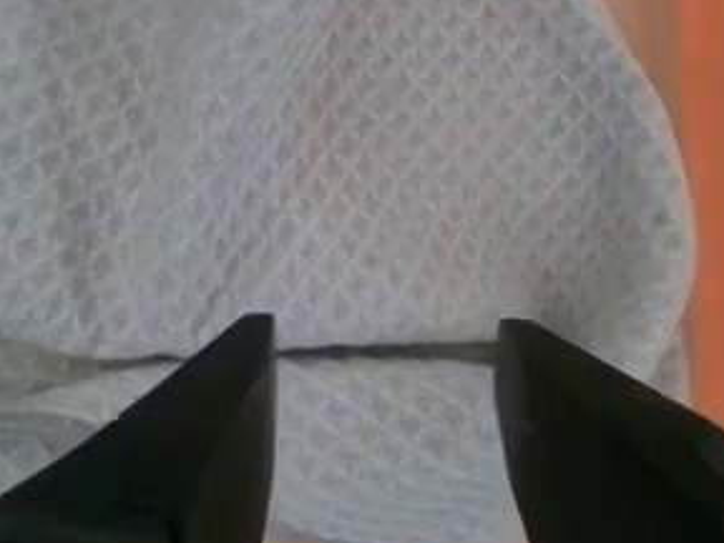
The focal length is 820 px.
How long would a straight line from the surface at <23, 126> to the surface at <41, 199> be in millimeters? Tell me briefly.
Looks like 17 millimetres.
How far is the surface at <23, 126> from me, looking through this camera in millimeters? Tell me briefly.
Roughly 183 millimetres from the viewpoint.
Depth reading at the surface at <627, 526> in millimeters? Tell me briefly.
Roughly 71 millimetres from the viewpoint.
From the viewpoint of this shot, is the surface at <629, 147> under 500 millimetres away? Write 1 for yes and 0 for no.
1
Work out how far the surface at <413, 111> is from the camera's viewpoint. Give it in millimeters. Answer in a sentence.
The surface at <413, 111> sits about 212 millimetres away.
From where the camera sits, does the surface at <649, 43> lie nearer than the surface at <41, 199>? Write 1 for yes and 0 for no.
0
